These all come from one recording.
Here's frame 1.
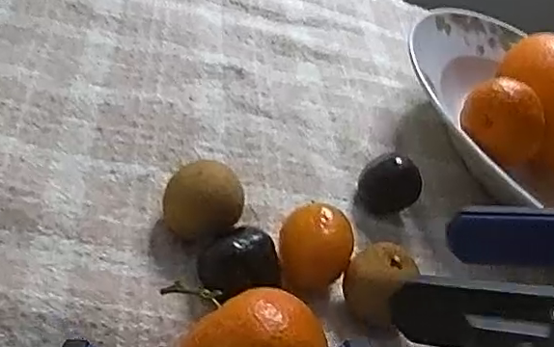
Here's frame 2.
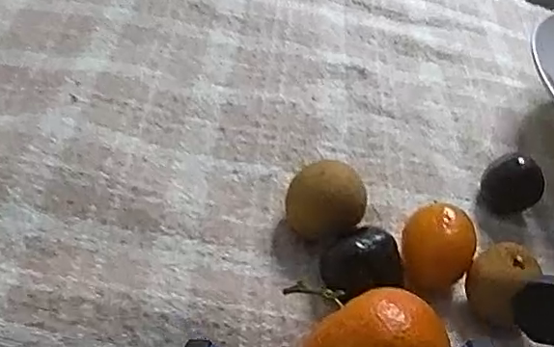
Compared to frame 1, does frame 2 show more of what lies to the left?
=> yes
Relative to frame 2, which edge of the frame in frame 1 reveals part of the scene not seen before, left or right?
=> right
